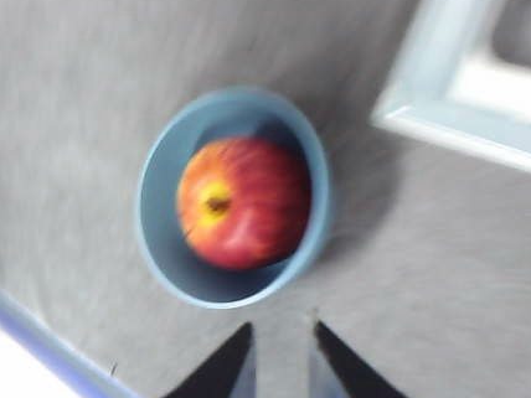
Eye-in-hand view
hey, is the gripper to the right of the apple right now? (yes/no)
yes
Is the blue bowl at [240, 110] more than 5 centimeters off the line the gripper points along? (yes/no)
no
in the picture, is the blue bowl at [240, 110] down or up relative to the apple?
up
